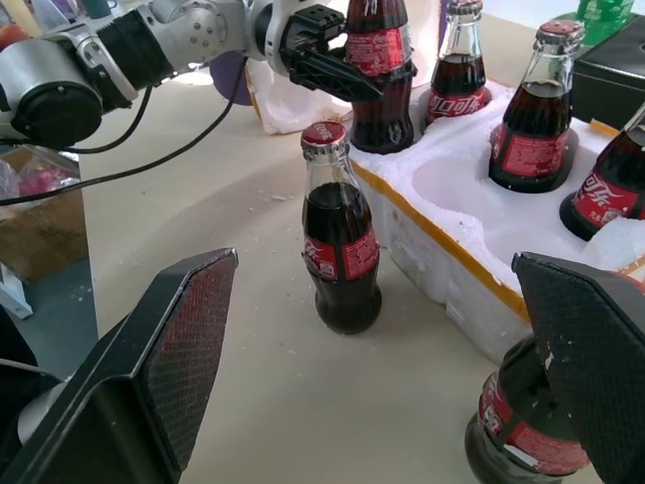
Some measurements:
Question: Compute the norm of the vector from the spot at pixel (43, 66) to the spot at pixel (570, 333). Give it in mm. Number only.
Answer: 353

Question: How far are the spot at pixel (639, 320) and the spot at pixel (555, 305) from each other? Give it in mm. Number only.
Answer: 20

Question: Measure the spot at pixel (132, 45) to the spot at pixel (101, 204), straight line. Give it in mm. Number only.
Answer: 266

Question: does the spot at pixel (343, 257) exceed 500 mm in distance from the camera
Write 1 for yes and 0 for no.
Answer: 0

Question: When you look at this picture and think about how far things are from the camera, which would you say is nearer, the spot at pixel (639, 320) or the spot at pixel (555, 305)?
Answer: spot at pixel (639, 320)

